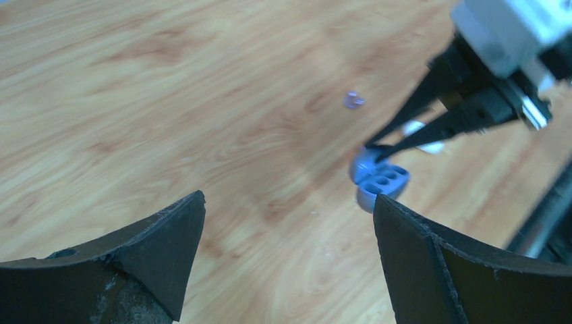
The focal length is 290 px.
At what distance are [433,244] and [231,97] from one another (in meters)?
0.376

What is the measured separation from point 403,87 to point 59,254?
20.74 inches

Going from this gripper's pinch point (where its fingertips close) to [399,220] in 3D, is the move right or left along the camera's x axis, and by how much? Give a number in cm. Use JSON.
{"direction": "right", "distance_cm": 4.4}

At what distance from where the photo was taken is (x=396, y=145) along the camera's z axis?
0.831 ft

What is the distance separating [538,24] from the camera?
120 millimetres

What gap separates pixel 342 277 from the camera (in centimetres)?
38.4

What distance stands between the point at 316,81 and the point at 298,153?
12.8 cm

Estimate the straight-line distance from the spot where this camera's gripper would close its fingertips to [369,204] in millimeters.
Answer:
126

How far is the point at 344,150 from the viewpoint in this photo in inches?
17.35

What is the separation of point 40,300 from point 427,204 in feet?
1.553

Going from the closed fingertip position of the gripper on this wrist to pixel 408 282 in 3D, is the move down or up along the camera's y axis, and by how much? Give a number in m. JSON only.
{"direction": "down", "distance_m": 0.025}

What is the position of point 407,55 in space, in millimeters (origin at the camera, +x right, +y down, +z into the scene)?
(212, -201, 532)

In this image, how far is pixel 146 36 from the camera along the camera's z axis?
415mm

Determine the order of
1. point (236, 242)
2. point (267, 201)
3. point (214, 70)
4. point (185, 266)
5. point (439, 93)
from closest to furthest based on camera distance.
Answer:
point (185, 266), point (439, 93), point (236, 242), point (267, 201), point (214, 70)

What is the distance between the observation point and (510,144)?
0.532m

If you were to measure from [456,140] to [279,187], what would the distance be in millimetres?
327

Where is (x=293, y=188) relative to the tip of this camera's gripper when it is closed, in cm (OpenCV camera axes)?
(0.4, 1.5, 25.4)

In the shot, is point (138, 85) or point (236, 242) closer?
point (236, 242)

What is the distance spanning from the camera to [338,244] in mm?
396

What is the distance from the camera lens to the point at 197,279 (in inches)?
13.42

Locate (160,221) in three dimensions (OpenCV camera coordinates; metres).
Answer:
(-0.045, 0.020, 0.101)

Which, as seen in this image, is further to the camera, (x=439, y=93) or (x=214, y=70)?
(x=214, y=70)

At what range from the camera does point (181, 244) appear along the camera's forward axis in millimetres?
116

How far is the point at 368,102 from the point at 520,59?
0.350 metres

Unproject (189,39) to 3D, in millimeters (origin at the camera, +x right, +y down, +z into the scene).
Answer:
(-151, -186, 430)

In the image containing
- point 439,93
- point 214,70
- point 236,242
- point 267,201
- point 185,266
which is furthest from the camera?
point 214,70
